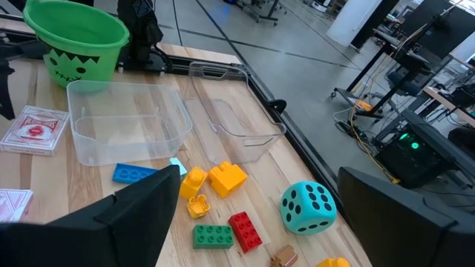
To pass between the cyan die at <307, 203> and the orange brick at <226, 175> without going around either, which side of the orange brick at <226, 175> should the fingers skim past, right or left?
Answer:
Right
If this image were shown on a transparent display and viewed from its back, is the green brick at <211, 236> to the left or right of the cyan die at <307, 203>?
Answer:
Right
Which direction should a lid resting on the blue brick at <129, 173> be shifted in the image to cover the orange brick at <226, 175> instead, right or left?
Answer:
Right
